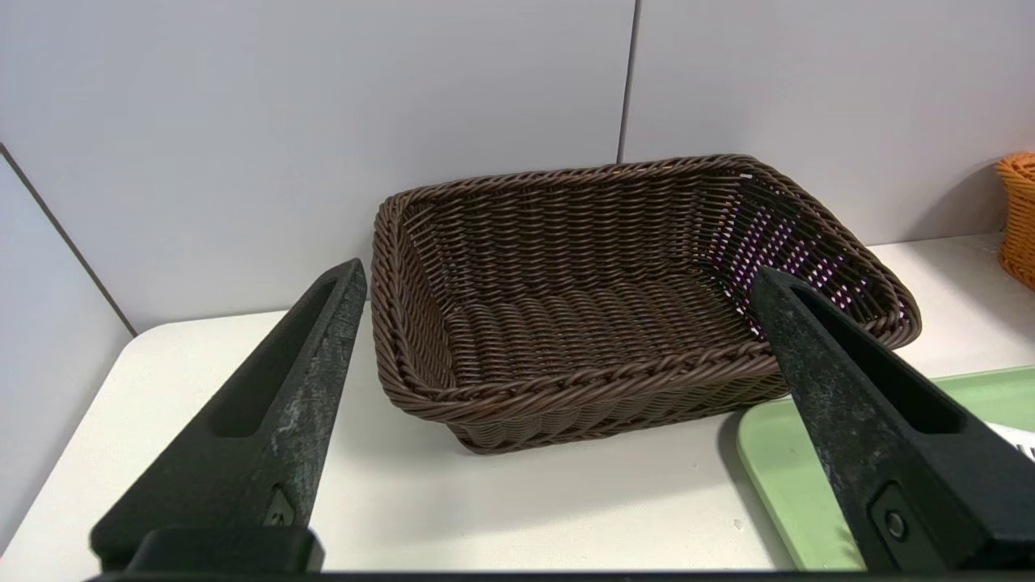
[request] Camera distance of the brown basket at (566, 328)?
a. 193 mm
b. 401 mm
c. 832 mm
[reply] b
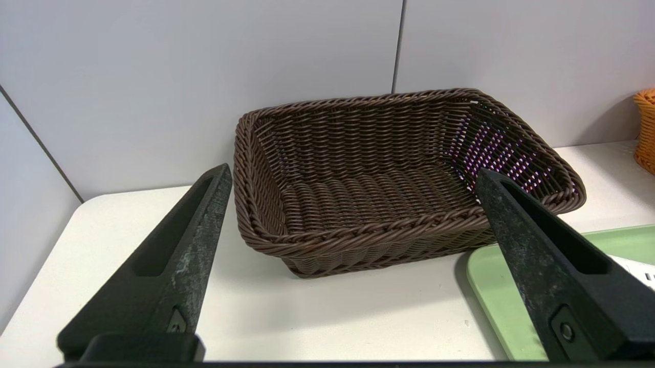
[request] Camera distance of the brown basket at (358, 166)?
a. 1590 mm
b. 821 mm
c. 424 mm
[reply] c
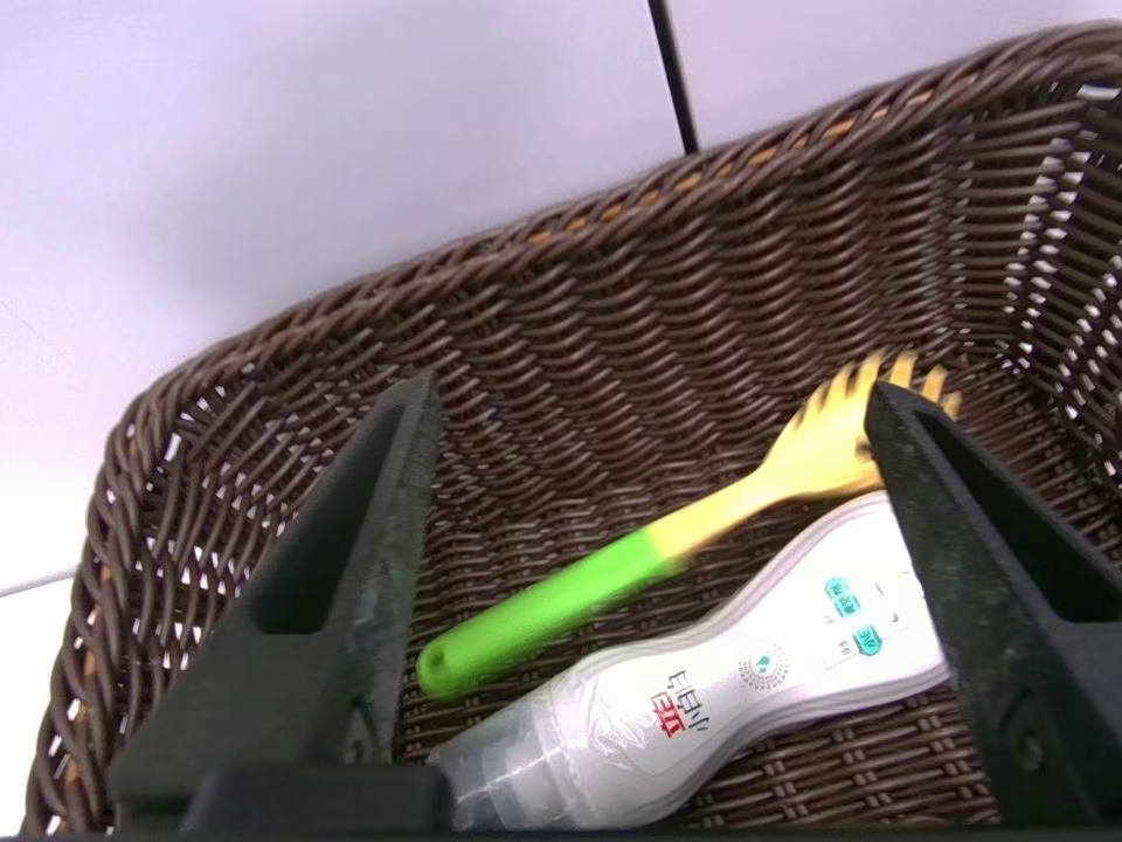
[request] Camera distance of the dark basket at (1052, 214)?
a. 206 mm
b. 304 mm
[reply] a
